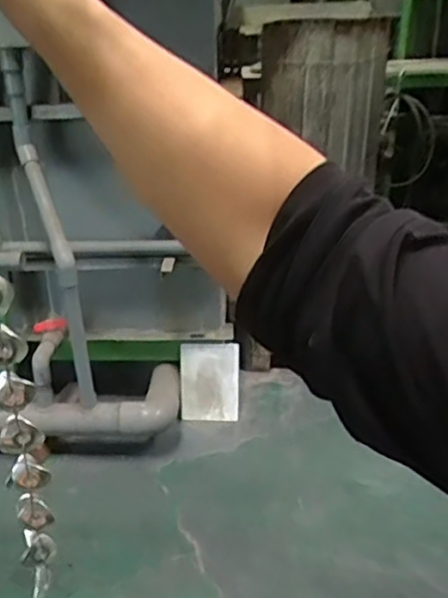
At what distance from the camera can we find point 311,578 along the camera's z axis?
1.898 meters

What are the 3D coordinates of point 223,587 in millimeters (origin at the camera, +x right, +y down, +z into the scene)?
(-1, 815, 1721)

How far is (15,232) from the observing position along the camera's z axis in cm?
231.2

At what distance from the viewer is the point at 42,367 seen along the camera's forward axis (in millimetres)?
2173

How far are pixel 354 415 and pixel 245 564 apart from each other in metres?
1.736

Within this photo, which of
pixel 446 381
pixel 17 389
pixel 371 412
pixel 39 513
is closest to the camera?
pixel 446 381

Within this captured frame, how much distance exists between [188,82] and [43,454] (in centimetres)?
209.9

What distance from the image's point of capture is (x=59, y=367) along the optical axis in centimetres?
238.6

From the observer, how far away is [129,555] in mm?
1765

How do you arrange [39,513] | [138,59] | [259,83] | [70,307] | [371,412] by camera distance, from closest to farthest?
[371,412] < [138,59] < [39,513] < [70,307] < [259,83]

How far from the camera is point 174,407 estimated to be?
233.1 centimetres

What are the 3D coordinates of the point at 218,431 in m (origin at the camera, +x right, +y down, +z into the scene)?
(-0.020, 0.523, 2.456)

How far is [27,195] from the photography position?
86.85 inches

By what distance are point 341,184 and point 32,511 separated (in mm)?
448

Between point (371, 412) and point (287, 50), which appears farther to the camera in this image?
point (287, 50)

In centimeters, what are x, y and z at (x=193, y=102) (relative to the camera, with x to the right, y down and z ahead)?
(-1.6, -9.8, 33.0)

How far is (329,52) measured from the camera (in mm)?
2379

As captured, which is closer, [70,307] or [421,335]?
[421,335]

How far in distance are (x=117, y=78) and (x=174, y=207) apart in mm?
71

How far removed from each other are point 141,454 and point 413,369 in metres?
2.130

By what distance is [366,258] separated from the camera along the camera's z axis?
0.267m

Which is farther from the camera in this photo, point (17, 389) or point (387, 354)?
point (17, 389)

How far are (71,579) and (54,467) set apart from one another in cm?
57.0
